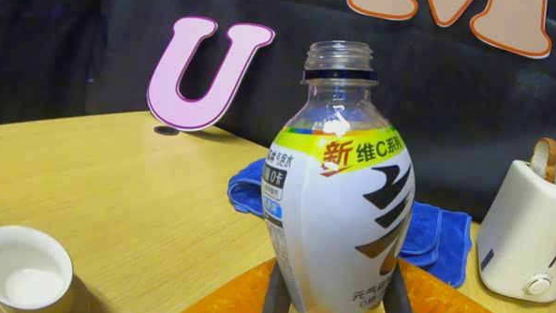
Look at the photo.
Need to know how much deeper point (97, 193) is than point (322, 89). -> 23.2 centimetres
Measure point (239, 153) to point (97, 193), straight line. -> 28.5 centimetres
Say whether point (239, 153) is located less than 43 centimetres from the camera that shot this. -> Nope
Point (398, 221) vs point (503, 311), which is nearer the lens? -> Point (398, 221)
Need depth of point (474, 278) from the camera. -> 27.9 centimetres
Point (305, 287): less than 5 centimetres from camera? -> Nope
